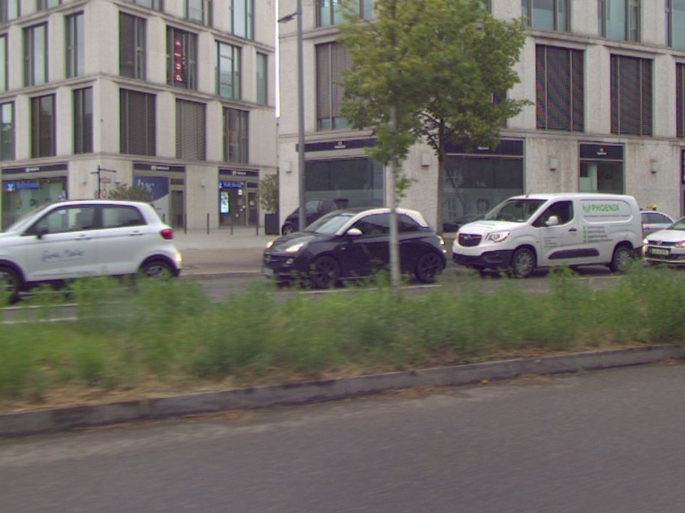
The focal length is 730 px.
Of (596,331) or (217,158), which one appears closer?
(596,331)

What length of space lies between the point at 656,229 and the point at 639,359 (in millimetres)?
13003

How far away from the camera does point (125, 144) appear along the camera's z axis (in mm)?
39278

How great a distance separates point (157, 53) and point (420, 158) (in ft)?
67.8

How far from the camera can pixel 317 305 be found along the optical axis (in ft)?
24.3

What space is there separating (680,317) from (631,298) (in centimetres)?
102

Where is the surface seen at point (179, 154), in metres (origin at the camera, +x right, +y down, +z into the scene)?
(-9.51, -5.69, 42.25)

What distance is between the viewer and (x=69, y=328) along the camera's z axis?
6.73 m

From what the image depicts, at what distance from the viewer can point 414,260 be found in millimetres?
14582

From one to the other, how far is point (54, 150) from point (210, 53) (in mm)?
11123

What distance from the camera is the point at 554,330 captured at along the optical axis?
7.44 meters

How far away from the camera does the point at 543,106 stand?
29875mm

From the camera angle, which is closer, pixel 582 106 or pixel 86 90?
pixel 582 106

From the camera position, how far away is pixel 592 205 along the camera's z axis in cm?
1688

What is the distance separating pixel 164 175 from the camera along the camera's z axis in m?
41.3

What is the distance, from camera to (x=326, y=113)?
28.9m

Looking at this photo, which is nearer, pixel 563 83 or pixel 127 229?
pixel 127 229

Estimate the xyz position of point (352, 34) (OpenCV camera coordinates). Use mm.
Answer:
(110, -2515, 8521)

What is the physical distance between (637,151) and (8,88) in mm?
34236

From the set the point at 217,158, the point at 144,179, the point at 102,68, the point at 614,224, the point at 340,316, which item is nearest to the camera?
the point at 340,316

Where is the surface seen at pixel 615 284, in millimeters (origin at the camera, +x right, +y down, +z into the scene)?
(3214, 307, 8732)

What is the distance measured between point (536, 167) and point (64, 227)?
21.7 m

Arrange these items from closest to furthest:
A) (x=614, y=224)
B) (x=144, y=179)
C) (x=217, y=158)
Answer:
(x=614, y=224)
(x=144, y=179)
(x=217, y=158)
